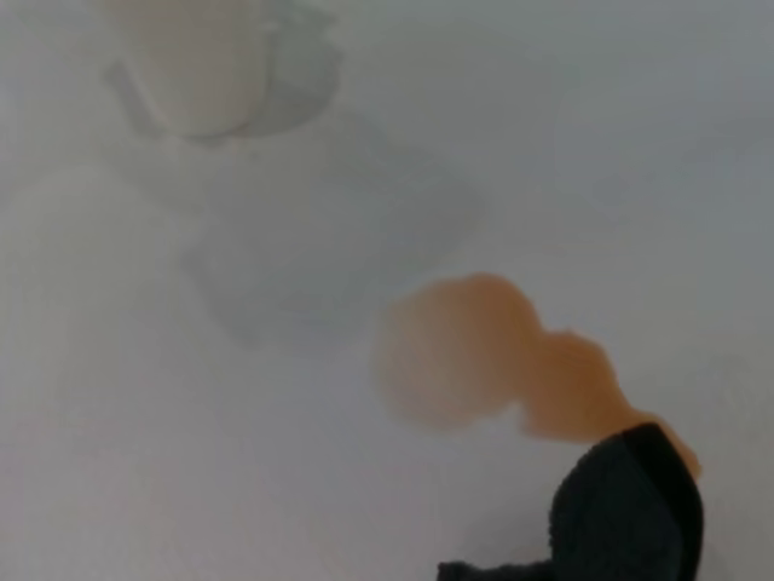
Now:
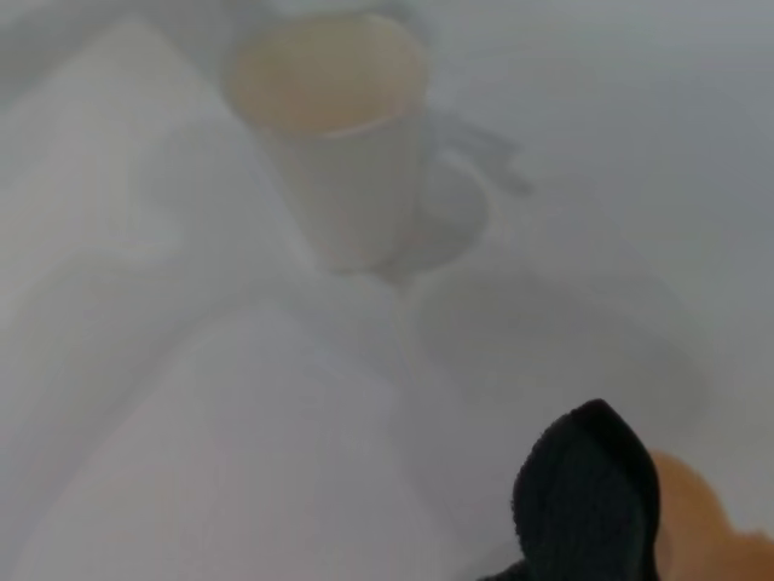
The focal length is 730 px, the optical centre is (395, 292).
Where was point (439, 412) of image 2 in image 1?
[286, 258]
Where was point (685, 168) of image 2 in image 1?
[522, 38]
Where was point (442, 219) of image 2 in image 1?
[293, 92]
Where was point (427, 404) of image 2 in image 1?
[274, 253]
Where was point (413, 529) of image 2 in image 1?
[257, 357]
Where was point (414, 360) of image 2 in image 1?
[262, 215]
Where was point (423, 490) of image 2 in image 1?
[269, 324]
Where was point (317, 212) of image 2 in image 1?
[154, 72]
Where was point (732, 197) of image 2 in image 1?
[563, 61]
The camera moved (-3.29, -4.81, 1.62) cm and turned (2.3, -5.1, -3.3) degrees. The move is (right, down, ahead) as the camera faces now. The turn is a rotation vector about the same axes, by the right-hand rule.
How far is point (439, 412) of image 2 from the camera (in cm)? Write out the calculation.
In image 1: (286, 258)
Lens distortion: small
With the camera's turn undone = (286, 258) rotated by (-2.3, 5.1, 3.3) degrees = (353, 283)
Shift in y = 283 - 412 = -129 px
Pixels from centre = 283 - 292 = -9 px
Depth = (focal length × move down - pixels from centre × move ahead) / shift = (730 × (-4.81) - (-9) × 1.62) / (-129) = (-3511.3 - (-14.58)) / (-129) = -3496.72 / (-129) = 27.1 cm
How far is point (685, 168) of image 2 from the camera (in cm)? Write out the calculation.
In image 1: (522, 38)
Lens distortion: small
With the camera's turn undone = (522, 38) rotated by (-2.3, 5.1, 3.3) degrees = (602, 75)
Shift in y = 75 - 168 = -93 px
Pixels from centre = 75 - 292 = -217 px
Depth = (focal length × move down - pixels from centre × move ahead) / shift = (730 × (-4.81) - (-217) × 1.62) / (-93) = (-3511.3 - (-351.54)) / (-93) = -3159.76 / (-93) = 34.0 cm
